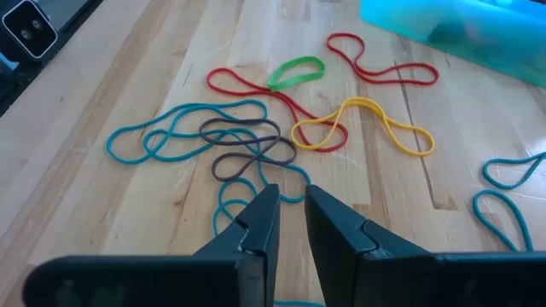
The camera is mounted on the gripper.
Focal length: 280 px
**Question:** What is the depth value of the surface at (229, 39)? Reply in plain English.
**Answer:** The surface at (229, 39) is at a depth of 0.311 m.

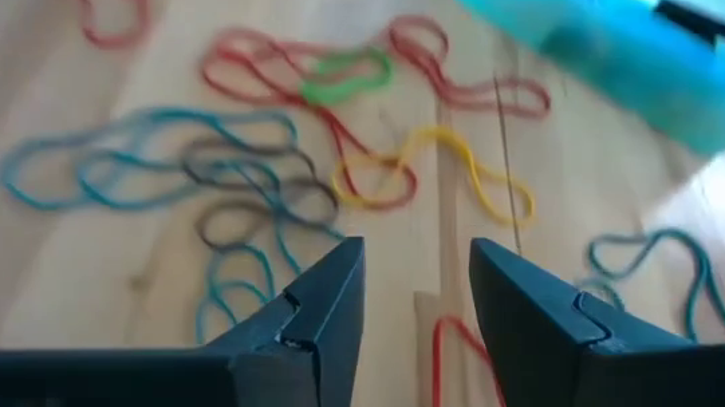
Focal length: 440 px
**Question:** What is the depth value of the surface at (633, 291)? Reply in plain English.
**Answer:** The surface at (633, 291) is at a depth of 0.231 m.

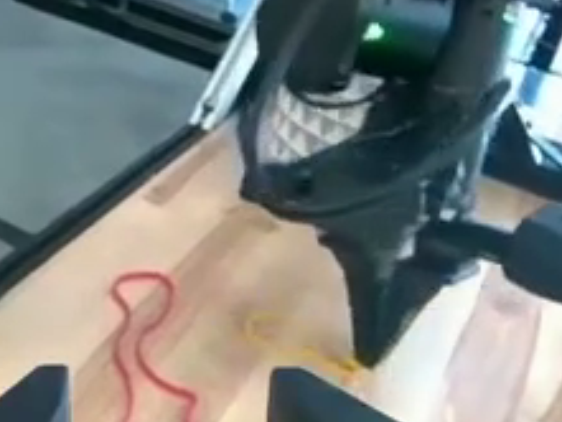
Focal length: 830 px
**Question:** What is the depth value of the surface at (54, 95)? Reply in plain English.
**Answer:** The surface at (54, 95) is at a depth of 2.486 m.

